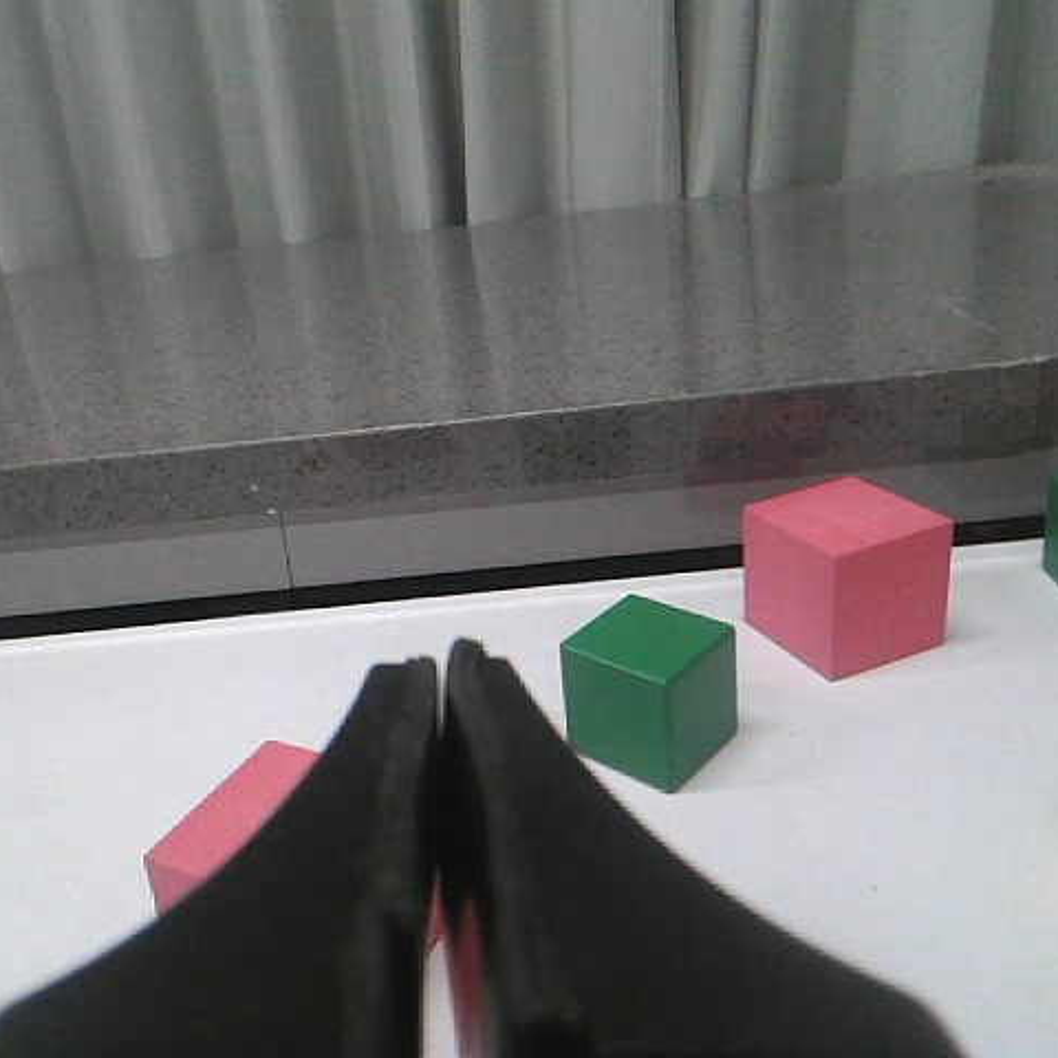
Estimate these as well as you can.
how wide the green cube @ (649,666) is, in centimetres? -> approximately 7.2 centimetres
how far between the green cube @ (649,666) and the pink cube @ (845,556)
Answer in centimetres. -> approximately 10.4 centimetres
